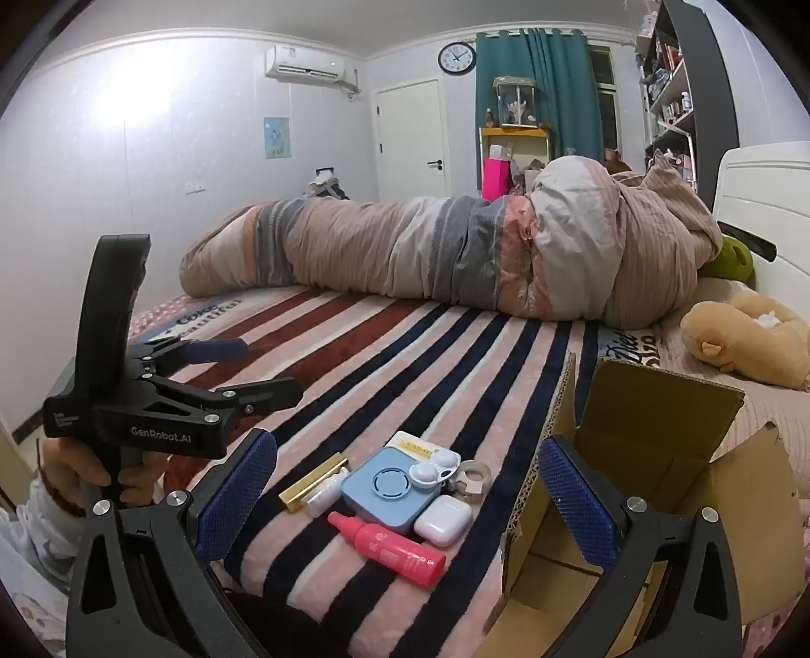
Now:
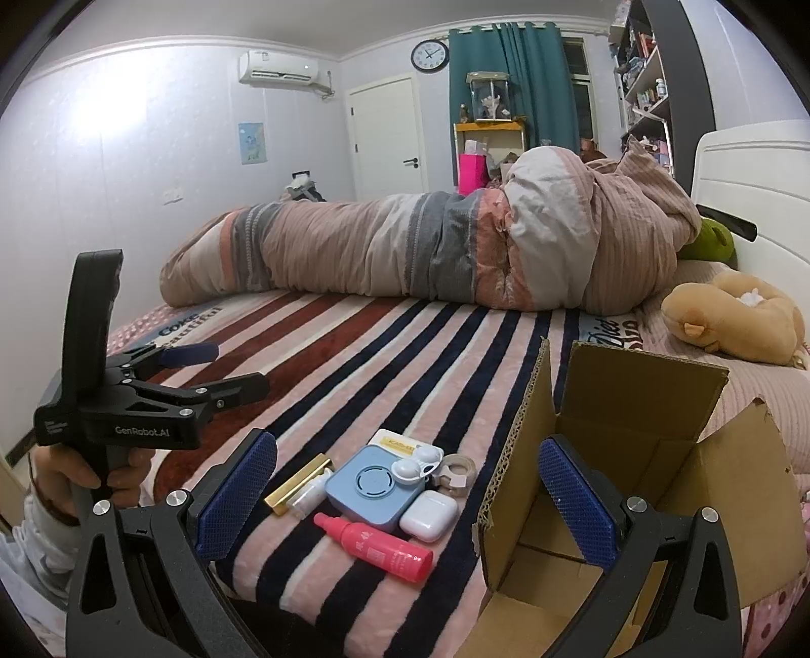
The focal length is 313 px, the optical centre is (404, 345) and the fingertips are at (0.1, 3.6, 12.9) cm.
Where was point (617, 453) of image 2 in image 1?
[631, 468]
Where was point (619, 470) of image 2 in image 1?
[632, 484]
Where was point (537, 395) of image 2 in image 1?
[563, 410]
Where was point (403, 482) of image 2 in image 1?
[419, 486]
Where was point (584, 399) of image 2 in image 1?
[604, 414]
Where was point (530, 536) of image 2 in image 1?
[541, 546]
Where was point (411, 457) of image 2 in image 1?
[429, 461]
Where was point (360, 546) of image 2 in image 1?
[373, 547]
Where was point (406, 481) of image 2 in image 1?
[423, 485]
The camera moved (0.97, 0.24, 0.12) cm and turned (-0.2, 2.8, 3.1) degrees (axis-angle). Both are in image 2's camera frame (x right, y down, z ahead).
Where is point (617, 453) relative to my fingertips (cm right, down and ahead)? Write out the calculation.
In image 1: (631, 468)
Lens distortion: too large to triangulate
Estimated depth ~ 20.5 cm
Right of the camera ~ 17.8 cm
Down from the camera ~ 9.0 cm
Offset = (right, down, depth) - fingertips = (17.8, 9.0, 20.5) - (0.1, 3.6, 12.9) = (17.7, 5.4, 7.6) cm
Between the fingers? no
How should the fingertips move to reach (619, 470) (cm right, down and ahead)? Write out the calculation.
In image 1: (632, 484)
Lens distortion: too large to triangulate
Estimated depth ~ 20.9 cm
Right of the camera ~ 18.8 cm
Down from the camera ~ 10.9 cm
Offset = (right, down, depth) - fingertips = (18.8, 10.9, 20.9) - (0.1, 3.6, 12.9) = (18.7, 7.3, 8.0) cm
Between the fingers? no
